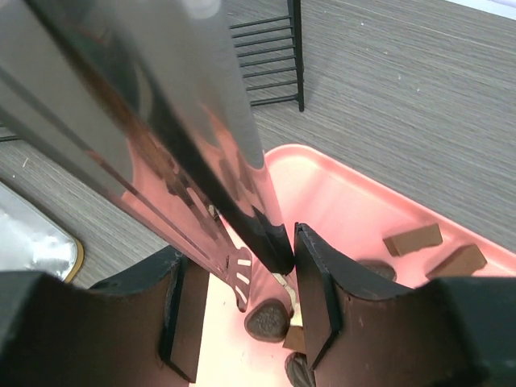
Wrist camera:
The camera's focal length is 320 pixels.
(1) Which direction and how far sideways to align the fingertips with the pink tray seen at x=353, y=211? Round it. Tell me briefly.
Solution: Approximately 8 centimetres to the right.
(2) In the approach direction, what's the distance between the fingertips and the pink tray seen at x=353, y=211? Round it. Tell me briefly.
Solution: About 7 centimetres, forward only.
(3) For the next grasp on the silver tray seen at x=35, y=243, shift left or shift right? Answer in a sentence.
Solution: Pretty sure it's left.
(4) How much does the wrist need to advance for the fingertips to be even with the silver tray seen at x=35, y=243? Round it. Answer in a sentence.
Solution: That'd be 7 centimetres.
